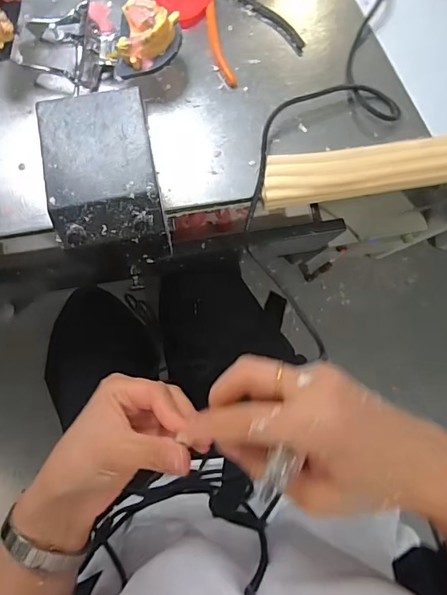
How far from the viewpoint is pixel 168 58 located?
14.42 inches

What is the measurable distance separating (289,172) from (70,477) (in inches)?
11.95

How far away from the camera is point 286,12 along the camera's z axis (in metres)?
0.427

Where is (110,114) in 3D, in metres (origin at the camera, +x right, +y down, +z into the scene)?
(-0.088, -0.143, 0.319)

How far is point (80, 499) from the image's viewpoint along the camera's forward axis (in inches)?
12.74

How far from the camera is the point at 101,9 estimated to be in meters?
0.412

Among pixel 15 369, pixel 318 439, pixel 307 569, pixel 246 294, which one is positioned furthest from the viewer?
pixel 15 369

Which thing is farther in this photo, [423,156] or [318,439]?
[423,156]

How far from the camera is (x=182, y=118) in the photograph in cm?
41.2

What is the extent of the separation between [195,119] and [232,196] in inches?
3.42

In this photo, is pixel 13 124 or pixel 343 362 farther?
pixel 343 362

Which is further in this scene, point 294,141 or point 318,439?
point 294,141

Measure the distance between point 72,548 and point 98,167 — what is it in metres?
0.273

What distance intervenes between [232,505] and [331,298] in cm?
82.8

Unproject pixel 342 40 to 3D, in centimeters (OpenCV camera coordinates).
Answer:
(12.1, -26.3, 42.2)

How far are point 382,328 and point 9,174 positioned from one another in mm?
1044

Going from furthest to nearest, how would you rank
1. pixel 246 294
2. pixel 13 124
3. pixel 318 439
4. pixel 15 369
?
pixel 15 369 → pixel 246 294 → pixel 13 124 → pixel 318 439

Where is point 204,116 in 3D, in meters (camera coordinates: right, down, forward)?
(-0.018, -0.181, 0.414)

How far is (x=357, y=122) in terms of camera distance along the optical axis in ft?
1.380

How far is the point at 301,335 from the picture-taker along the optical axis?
121.1cm

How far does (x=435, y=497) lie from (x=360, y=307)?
0.975m

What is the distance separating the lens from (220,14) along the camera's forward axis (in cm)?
41.8

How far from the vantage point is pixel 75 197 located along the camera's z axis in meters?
0.313
